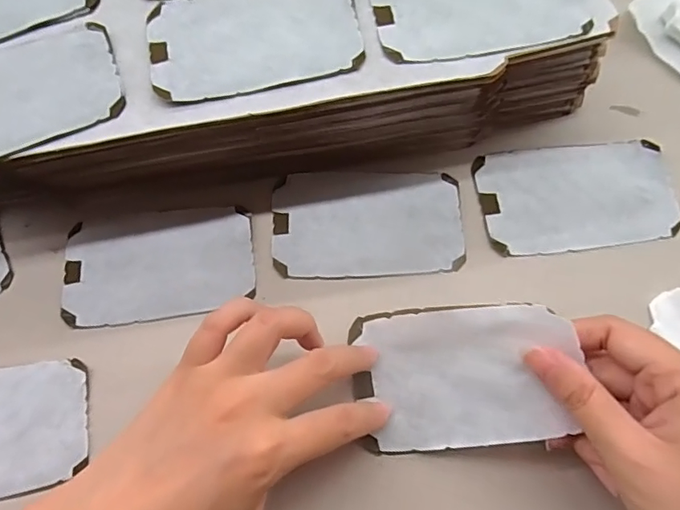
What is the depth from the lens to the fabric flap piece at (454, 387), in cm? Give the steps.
Edges: (353, 381), (583, 361)
True size across the view: about 12.2 cm
Size in the image = sqrt((583 - 353)^2 + (381 - 361)^2) = 231 px
Focal length: about 500 px
Distance = focal length * true size / size in the image = 500 * 12.2 / 231 = 26.4 cm
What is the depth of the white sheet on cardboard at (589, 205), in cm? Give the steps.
Edges: (482, 208), (671, 186)
True size across the view: about 12.3 cm
Size in the image = sqrt((671 - 482)^2 + (208 - 186)^2) = 190 px
Distance = focal length * true size / size in the image = 500 * 12.3 / 190 = 32.4 cm
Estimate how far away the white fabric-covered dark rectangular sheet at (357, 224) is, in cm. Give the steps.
Edges: (274, 228), (462, 227)
True size across the view: about 12.2 cm
Size in the image = sqrt((462 - 274)^2 + (228 - 227)^2) = 188 px
Distance = focal length * true size / size in the image = 500 * 12.2 / 188 = 32.4 cm
